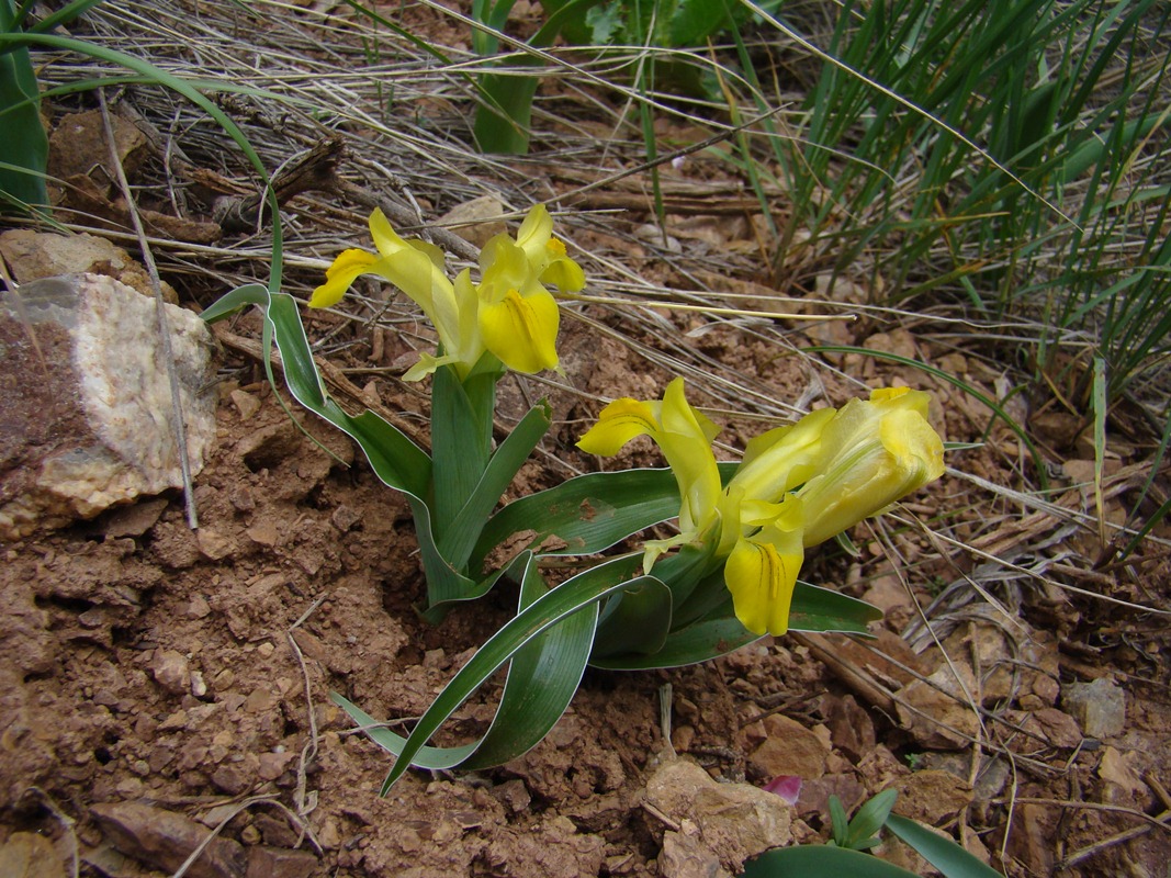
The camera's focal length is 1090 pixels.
(1) Depth of the yellow iris flower @ 778,484 from the viewer?
Solution: ~0.220 m
(2) Depth of the flower standard petal @ 871,461 from the viewer?
Solution: ~0.213 m
(3) Depth of the limestone rock @ 941,708 from the viewer?
Solution: ~0.273 m
(4) Depth of the brown twig @ 157,311 from the viewer?
Solution: ~0.244 m
(5) Depth of the green leaf @ 495,655 from the viewer?
Solution: ~0.202 m
